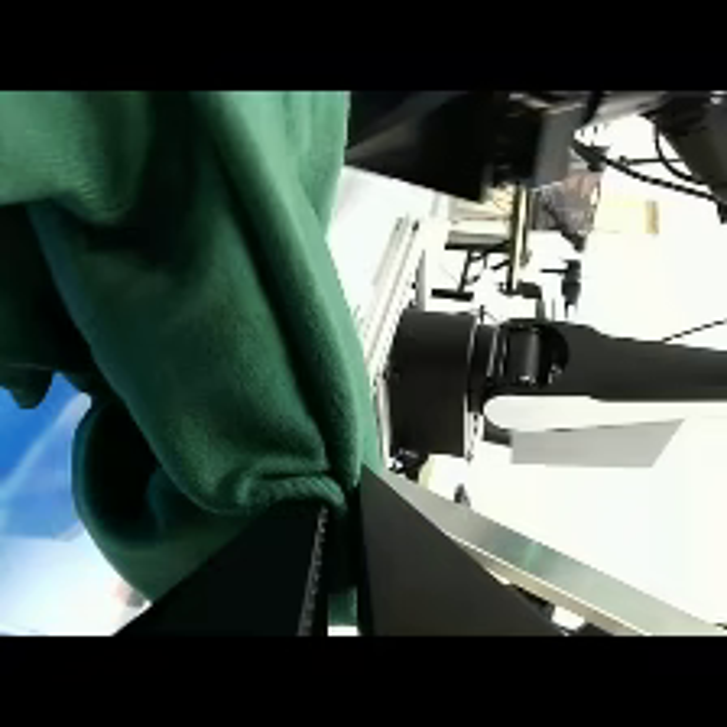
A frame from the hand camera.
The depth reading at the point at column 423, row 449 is 75 centimetres.
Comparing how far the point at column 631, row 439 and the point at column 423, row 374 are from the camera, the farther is the point at column 631, row 439.
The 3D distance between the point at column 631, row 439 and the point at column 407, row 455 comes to 122 centimetres.
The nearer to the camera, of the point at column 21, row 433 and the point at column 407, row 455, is the point at column 21, row 433.
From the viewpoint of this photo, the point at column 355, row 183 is 61 centimetres away.
